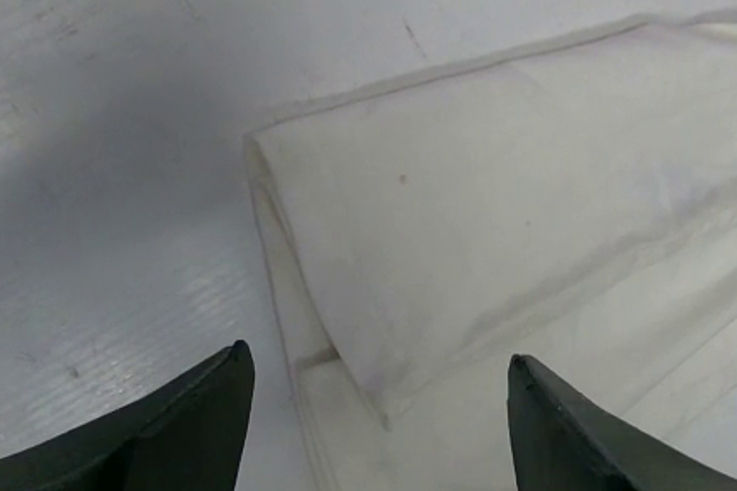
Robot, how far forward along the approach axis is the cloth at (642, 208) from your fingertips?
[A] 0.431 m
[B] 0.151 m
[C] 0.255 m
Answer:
B
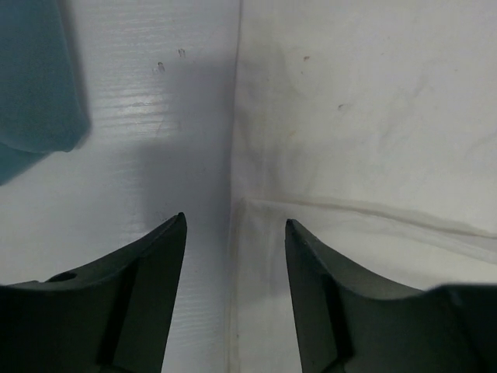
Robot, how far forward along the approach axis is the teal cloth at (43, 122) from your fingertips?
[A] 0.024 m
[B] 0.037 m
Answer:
A
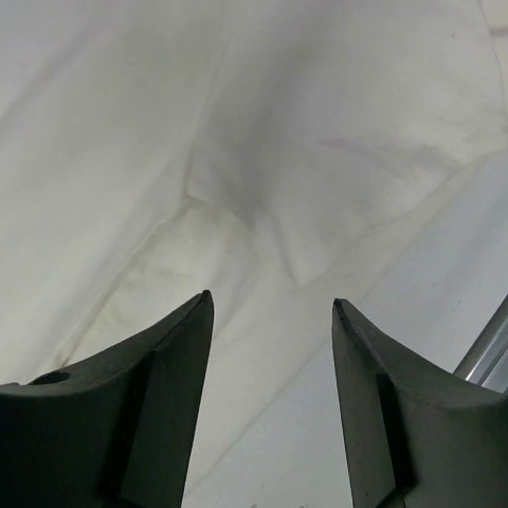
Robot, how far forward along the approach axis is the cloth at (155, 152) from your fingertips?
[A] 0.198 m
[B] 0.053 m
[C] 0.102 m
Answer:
C
